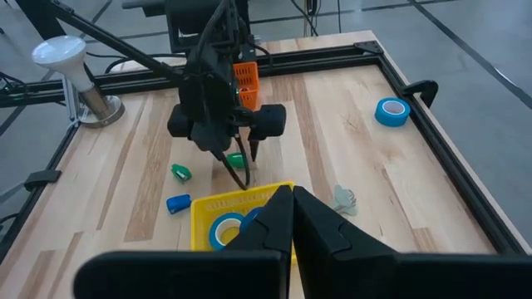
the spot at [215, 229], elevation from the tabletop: 2.8 centimeters
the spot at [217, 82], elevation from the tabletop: 20.9 centimeters
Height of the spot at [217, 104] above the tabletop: 17.9 centimeters
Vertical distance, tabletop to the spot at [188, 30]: 24.6 centimeters
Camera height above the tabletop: 39.2 centimeters
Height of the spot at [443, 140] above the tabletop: 1.5 centimeters
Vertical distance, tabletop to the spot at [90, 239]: 0.0 centimeters
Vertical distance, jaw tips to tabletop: 29.6 centimeters
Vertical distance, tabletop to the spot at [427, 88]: 2.7 centimeters
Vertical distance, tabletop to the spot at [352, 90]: 0.0 centimeters
